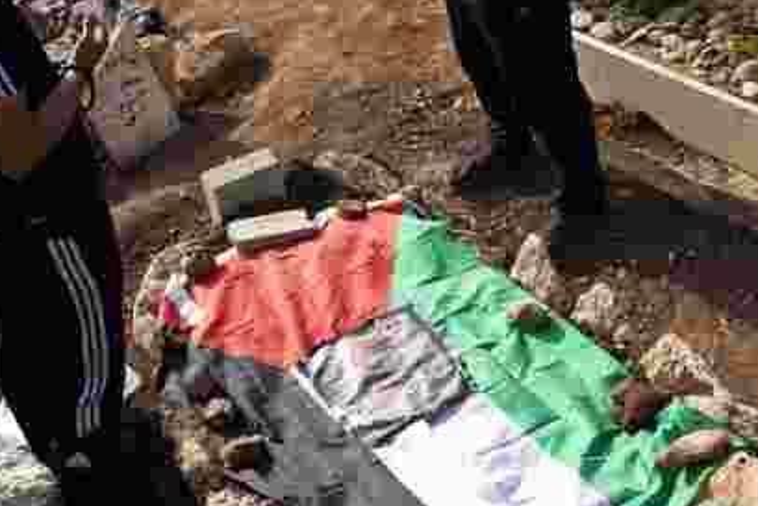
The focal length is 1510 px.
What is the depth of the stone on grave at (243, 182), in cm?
580.5
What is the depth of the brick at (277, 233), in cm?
544.9
